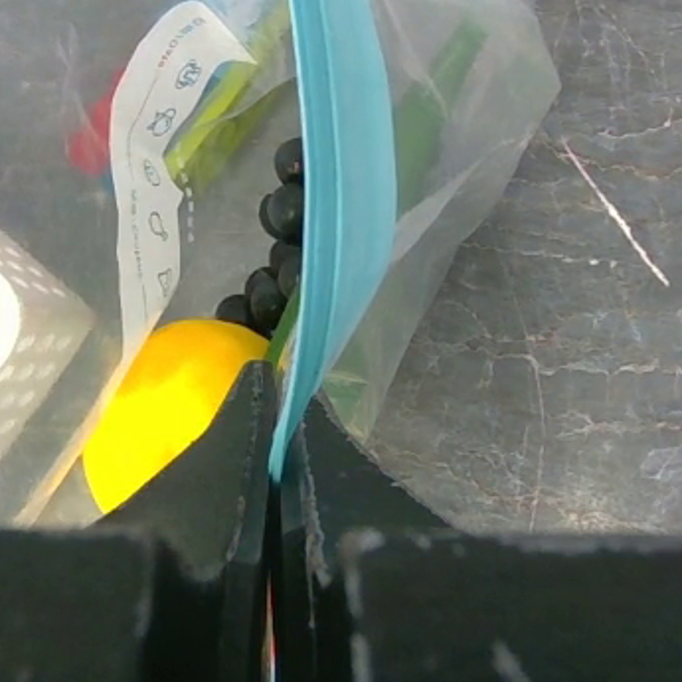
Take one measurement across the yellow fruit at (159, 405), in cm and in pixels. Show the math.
Real span ≈ 6.8 cm
Edges: (90, 493), (225, 322)
Apparent span = √((225 − 90)² + (493 − 322)²) = 218 px
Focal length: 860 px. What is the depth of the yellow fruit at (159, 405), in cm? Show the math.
Distance = focal length × real span / apparent span = 860 × 6.8 / 218 = 26.8 cm
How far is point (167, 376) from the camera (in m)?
0.264
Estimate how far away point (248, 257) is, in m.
0.367
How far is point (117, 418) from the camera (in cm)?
26.6
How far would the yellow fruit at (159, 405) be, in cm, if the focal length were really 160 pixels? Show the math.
Distance = focal length × real span / apparent span = 160 × 6.8 / 218 = 5.0 cm
